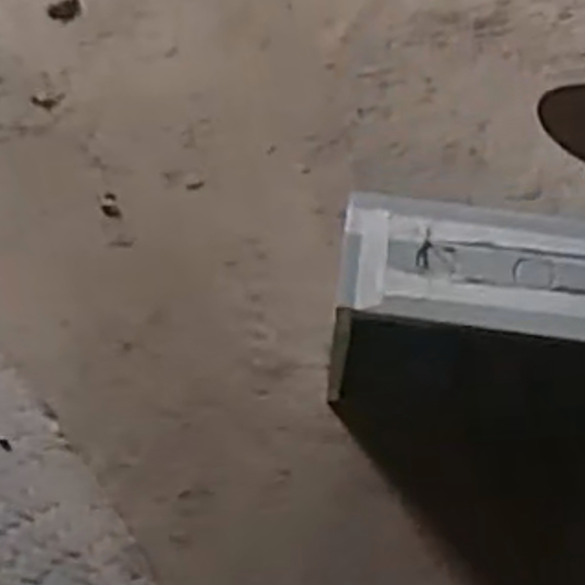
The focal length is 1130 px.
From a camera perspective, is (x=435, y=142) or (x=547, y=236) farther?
(x=435, y=142)

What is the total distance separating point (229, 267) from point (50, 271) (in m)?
0.159

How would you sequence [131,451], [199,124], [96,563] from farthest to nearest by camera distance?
[199,124]
[131,451]
[96,563]

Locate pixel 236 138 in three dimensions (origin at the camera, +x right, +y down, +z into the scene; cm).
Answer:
(-5.2, -14.3, 106.2)

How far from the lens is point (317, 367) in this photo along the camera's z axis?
1.001m

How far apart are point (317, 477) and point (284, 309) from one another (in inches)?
6.15

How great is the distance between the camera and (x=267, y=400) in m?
0.990

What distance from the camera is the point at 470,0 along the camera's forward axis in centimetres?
109.9

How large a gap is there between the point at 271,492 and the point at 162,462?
97 mm

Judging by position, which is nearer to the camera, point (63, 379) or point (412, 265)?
point (412, 265)

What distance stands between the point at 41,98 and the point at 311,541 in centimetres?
48.2

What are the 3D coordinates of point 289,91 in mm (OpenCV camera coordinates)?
(-3, -190, 1075)

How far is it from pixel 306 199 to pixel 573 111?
50.7 cm

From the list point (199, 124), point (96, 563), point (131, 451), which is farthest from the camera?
point (199, 124)

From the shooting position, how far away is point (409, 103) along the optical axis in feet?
3.523

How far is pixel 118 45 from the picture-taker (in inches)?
42.86

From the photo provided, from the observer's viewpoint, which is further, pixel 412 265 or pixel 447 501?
pixel 447 501

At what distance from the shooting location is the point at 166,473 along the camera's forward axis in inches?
37.98

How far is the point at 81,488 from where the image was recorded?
93.0 cm

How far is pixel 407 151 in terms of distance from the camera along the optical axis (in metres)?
1.061

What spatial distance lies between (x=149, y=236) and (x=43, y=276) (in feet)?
0.336

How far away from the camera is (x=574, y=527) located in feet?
3.036

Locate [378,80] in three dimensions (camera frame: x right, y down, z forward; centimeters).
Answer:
(8.1, -20.1, 107.7)
